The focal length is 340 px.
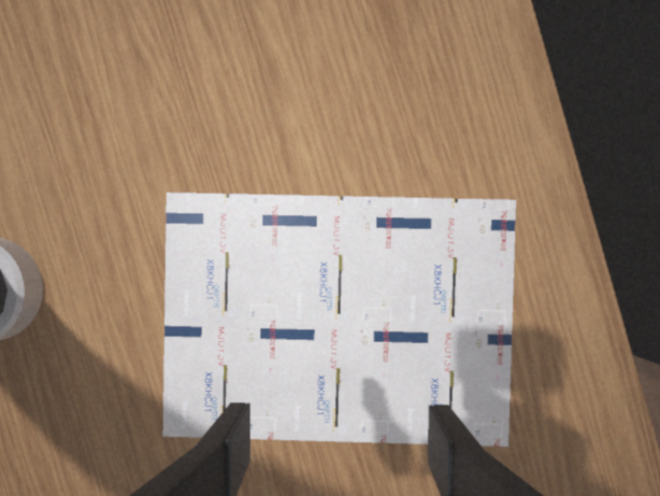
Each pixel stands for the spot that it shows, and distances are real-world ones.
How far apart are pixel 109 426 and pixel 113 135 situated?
251mm

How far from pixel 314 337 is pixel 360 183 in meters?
0.137

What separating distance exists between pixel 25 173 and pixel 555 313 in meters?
0.469

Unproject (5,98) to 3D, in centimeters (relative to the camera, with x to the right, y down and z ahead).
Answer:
(-27.8, -12.8, 29.4)

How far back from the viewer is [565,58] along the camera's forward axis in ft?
1.992

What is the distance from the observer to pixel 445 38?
28.3 cm

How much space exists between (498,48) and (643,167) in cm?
42.3

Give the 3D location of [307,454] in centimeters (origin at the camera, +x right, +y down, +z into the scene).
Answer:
(-1.9, 17.8, 28.8)

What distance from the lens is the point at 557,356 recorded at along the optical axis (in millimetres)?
282

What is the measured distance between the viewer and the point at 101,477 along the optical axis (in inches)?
11.53

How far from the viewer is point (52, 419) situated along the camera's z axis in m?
0.294

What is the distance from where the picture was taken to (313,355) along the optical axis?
0.287m

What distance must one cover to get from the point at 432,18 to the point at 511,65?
7.7 centimetres

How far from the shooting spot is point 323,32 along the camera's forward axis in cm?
28.6

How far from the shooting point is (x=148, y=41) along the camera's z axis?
29.0 centimetres

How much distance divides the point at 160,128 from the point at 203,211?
0.261 feet

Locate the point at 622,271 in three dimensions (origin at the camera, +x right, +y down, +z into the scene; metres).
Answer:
(0.543, 0.044, 0.614)

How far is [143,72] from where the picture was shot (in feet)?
0.953
